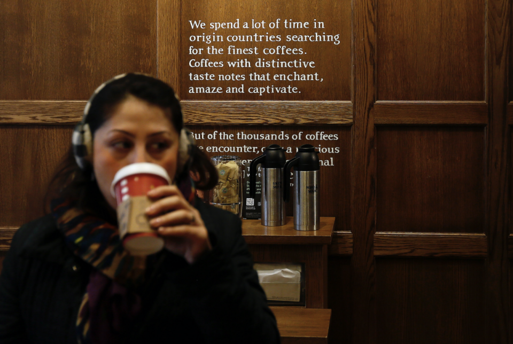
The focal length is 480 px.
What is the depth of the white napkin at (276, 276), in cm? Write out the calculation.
Endpoints: (258, 275), (300, 275)
Actual span ≈ 19.6 cm
Span in pixels = 300 − 258 = 42 px
Distance from the camera = focal length × actual span ÷ span in pixels = 480 × 19.6 ÷ 42 = 224.0 cm
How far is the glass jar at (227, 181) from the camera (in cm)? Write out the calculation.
Endpoints: (227, 155), (225, 209)
Actual span ≈ 27.1 cm
Span in pixels = √((227 − 225)² + (209 − 155)²) = 54 px
Distance from the camera = focal length × actual span ÷ span in pixels = 480 × 27.1 ÷ 54 = 240.9 cm
